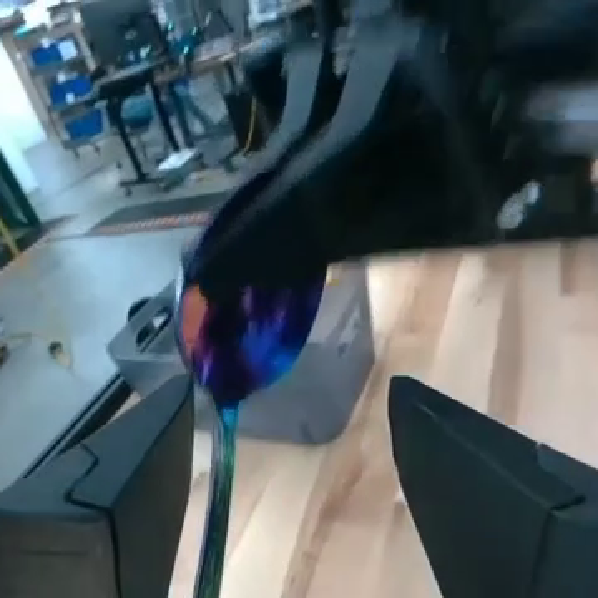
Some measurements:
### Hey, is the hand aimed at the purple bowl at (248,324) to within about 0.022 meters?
yes

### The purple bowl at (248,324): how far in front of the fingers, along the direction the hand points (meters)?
approx. 0.043 meters

